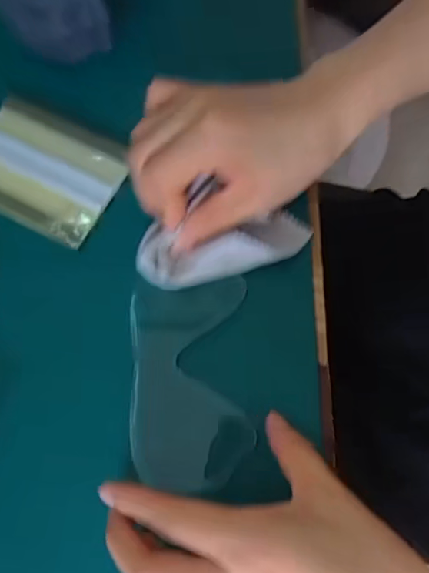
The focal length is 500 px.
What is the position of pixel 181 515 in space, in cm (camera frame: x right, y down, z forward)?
(-1.4, 10.1, 21.3)

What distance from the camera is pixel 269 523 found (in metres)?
0.202

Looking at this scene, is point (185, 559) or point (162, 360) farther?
point (162, 360)

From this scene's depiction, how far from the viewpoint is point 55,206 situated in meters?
0.324

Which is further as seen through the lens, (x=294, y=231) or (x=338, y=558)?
(x=294, y=231)

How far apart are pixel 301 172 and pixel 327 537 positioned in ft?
0.623

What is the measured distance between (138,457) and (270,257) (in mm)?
136

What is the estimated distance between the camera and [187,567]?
0.204m

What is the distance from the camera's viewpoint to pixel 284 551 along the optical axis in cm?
19.1

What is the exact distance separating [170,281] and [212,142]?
8.0 centimetres

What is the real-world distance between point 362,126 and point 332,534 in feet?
0.711

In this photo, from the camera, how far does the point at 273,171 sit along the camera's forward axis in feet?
0.923

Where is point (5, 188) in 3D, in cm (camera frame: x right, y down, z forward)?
(-13.1, -6.1, 32.9)

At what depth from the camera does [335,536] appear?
197mm

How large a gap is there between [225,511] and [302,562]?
1.52 inches

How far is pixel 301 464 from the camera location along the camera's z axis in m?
0.234

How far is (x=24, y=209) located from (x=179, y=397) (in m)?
0.154

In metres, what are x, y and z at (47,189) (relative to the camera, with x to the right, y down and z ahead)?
(-0.105, -0.059, 0.326)

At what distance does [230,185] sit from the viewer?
0.282 m

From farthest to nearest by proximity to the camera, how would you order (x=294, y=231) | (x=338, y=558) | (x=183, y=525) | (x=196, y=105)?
(x=294, y=231), (x=196, y=105), (x=183, y=525), (x=338, y=558)

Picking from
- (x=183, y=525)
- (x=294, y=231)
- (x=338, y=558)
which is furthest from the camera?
(x=294, y=231)

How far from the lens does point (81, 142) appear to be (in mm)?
344

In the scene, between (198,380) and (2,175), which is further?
(2,175)
